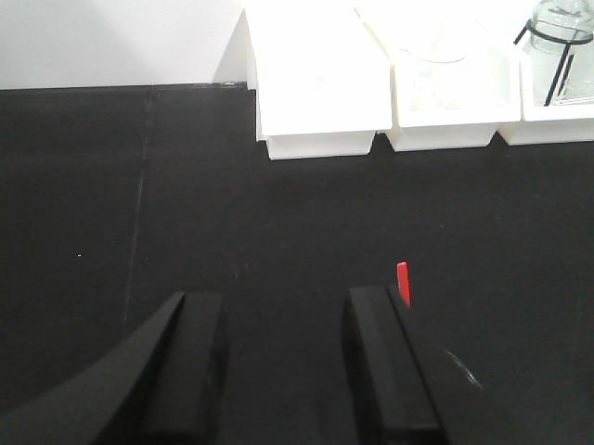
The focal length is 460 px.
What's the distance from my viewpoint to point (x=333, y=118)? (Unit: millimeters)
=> 521 mm
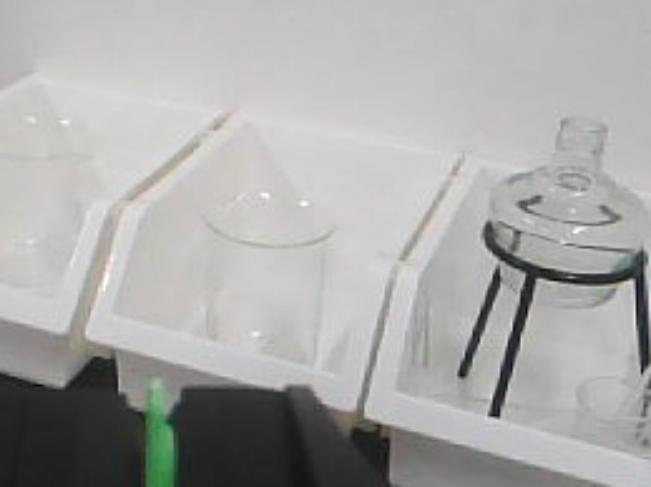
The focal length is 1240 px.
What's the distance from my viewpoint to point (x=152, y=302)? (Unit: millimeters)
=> 690 mm
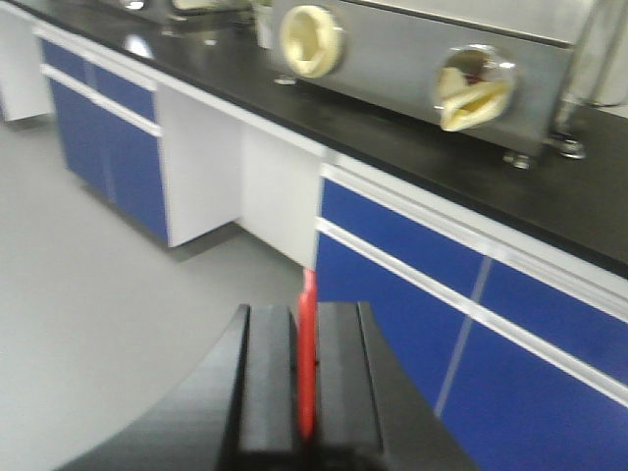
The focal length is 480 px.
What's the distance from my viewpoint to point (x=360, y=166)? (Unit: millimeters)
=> 970 mm
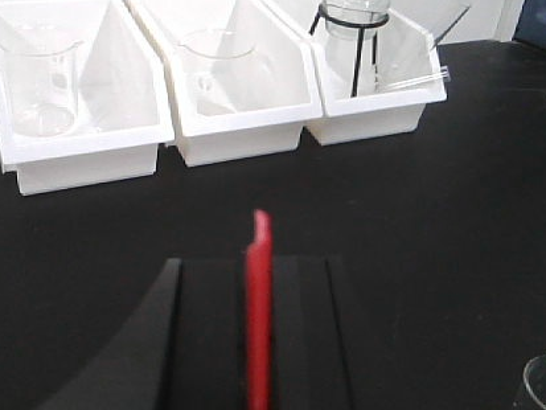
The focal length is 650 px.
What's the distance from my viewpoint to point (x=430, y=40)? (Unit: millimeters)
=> 727 mm
